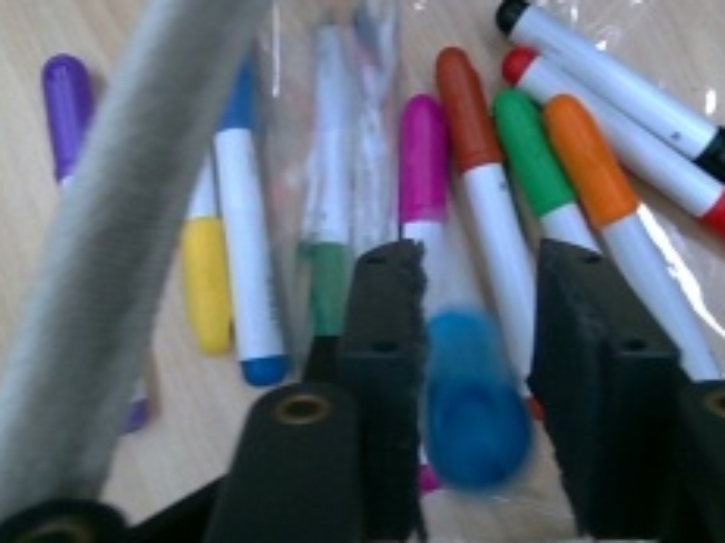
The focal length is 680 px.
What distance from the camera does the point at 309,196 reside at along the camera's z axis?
24.6 cm

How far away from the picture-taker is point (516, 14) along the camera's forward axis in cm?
24.1

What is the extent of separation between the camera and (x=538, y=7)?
0.240m

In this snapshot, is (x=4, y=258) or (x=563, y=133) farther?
(x=4, y=258)

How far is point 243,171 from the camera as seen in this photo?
240 mm

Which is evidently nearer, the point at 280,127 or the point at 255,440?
the point at 255,440

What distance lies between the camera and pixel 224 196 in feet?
0.789

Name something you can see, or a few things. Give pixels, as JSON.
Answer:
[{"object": "blurred blue marker", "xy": [478, 415]}]

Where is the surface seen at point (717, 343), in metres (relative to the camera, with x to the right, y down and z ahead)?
(0.127, 0.026, 0.235)

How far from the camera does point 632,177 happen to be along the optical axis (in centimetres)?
24.4

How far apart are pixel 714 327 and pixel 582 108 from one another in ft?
0.302

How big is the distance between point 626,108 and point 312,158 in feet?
0.373

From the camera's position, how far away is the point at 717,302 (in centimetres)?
23.7

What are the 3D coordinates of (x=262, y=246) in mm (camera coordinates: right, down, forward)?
(-34, -9, 237)

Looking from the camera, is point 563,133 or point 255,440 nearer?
point 255,440

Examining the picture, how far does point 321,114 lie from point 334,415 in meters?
0.187

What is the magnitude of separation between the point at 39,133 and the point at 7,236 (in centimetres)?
4.0

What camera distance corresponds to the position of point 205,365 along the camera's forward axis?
247 millimetres
